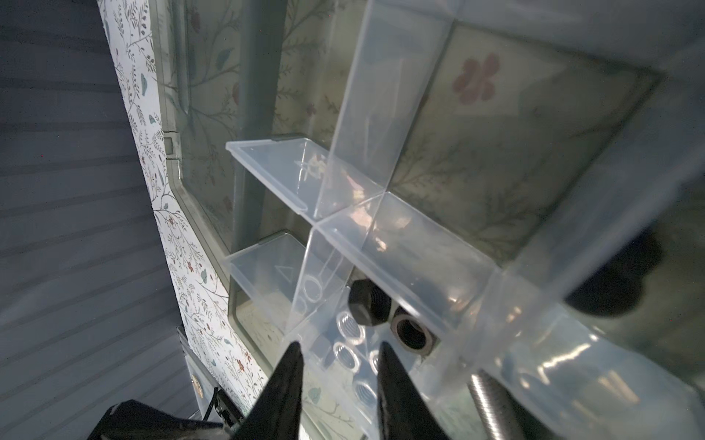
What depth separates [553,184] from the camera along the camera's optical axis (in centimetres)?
8.8

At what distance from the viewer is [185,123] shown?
262 mm

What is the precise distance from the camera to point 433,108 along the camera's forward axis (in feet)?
0.35

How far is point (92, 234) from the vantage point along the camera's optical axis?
0.45 metres

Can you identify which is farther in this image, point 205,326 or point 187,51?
point 205,326

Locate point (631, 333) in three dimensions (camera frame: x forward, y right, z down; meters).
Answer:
(0.086, 0.101, 0.039)

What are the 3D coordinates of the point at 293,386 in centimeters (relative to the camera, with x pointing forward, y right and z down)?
(7.3, -1.4, 4.8)

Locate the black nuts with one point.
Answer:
[368, 304]

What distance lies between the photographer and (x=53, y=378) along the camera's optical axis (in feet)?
1.49

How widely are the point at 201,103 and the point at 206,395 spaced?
0.63 meters

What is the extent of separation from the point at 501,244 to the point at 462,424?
10.9 cm

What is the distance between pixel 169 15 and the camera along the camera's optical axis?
0.730ft

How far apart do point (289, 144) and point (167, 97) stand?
0.21m

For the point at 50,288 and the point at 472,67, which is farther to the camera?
the point at 50,288

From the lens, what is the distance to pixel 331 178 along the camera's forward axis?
83 mm

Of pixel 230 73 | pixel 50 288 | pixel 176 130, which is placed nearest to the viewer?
pixel 230 73

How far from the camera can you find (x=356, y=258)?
0.268 feet

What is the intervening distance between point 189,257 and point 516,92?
1.427 ft
